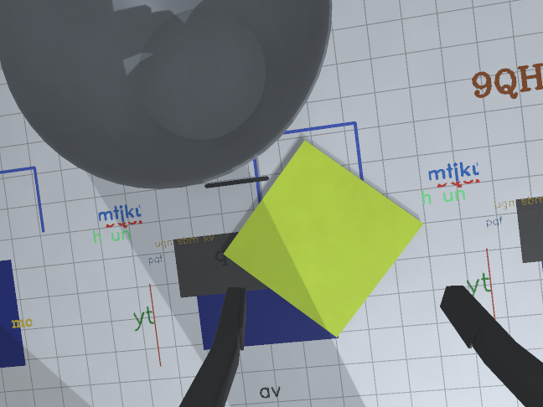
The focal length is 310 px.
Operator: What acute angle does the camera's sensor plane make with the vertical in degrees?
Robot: 86
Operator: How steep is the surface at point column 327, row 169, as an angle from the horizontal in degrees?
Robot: 0
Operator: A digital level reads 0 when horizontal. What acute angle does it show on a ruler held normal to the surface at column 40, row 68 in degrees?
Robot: 16
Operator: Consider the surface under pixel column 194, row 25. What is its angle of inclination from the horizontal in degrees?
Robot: 0
